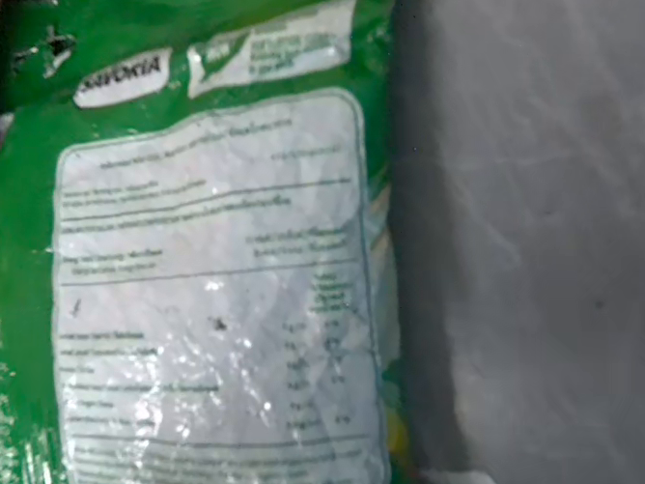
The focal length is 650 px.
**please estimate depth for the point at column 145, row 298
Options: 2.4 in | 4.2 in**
4.2 in

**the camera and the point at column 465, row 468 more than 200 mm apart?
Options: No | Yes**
No

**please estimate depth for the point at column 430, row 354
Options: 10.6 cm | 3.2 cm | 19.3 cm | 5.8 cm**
10.6 cm

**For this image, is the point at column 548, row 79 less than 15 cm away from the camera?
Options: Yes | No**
Yes

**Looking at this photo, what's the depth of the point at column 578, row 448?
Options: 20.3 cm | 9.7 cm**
9.7 cm

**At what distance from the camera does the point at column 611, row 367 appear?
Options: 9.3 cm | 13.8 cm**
9.3 cm

